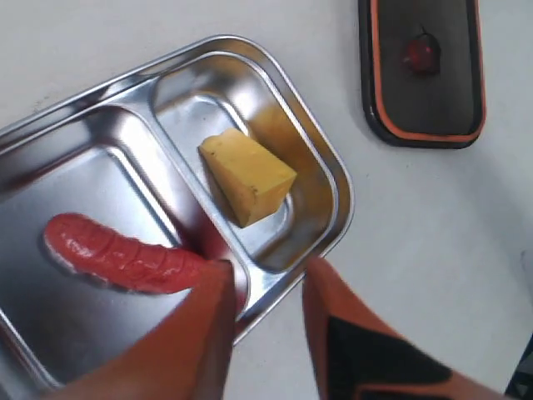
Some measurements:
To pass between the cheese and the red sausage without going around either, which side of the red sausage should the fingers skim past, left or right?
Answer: Right
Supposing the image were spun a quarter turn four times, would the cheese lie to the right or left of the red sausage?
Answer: Right
